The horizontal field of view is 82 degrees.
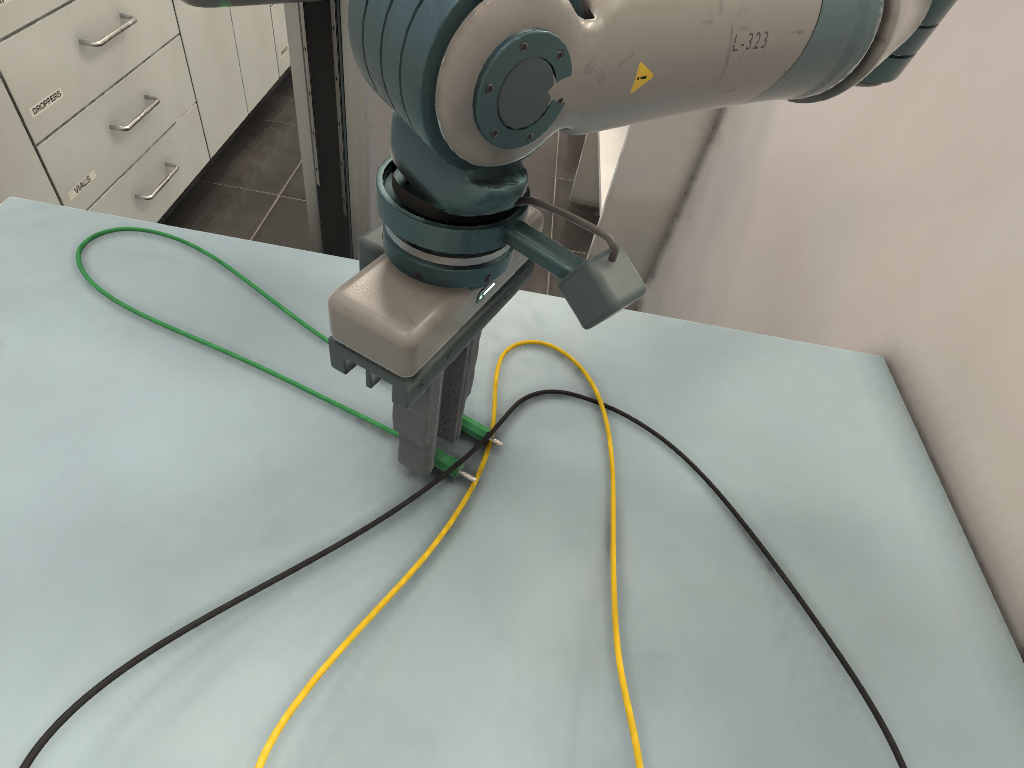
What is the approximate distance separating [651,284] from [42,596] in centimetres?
139.0

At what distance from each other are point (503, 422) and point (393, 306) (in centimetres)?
22.2

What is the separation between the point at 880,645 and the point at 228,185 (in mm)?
2085

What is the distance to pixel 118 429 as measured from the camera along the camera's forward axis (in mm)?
407

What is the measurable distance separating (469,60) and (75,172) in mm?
1454

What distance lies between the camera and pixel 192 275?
1.686ft

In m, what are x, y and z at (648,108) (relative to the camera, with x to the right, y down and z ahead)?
(0.059, -0.119, 0.254)

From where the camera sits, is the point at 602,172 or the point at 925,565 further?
the point at 602,172

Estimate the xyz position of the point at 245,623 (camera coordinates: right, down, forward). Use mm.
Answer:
(-154, 139, 341)

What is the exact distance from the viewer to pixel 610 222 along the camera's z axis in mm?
1435

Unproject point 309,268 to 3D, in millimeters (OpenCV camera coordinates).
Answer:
(-187, -107, 544)

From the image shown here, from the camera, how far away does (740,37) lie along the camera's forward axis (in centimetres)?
25.3

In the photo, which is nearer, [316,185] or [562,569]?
[562,569]

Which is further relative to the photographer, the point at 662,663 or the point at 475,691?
the point at 662,663

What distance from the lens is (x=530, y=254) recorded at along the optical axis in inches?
9.91

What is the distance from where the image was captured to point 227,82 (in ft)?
6.027

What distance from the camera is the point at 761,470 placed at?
18.77 inches

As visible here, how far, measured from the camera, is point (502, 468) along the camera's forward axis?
1.437 feet

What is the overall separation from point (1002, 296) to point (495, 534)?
0.451 metres

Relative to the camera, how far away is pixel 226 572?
0.358 metres

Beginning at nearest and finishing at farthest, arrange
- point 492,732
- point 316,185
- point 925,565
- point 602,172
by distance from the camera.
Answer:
1. point 492,732
2. point 925,565
3. point 316,185
4. point 602,172

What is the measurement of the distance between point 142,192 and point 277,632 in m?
1.549

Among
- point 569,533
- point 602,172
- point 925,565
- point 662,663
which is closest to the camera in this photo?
point 662,663
